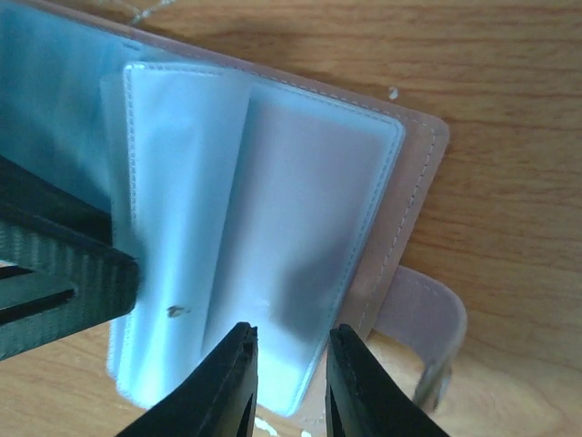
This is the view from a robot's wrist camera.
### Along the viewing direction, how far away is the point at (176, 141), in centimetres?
About 9.2 cm.

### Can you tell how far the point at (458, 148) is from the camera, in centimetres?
About 9.4 cm.

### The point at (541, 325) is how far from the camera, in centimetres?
About 9.5 cm.

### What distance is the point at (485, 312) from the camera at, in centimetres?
About 9.9 cm.

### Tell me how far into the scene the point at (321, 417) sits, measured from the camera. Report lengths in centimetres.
About 11.9 cm.

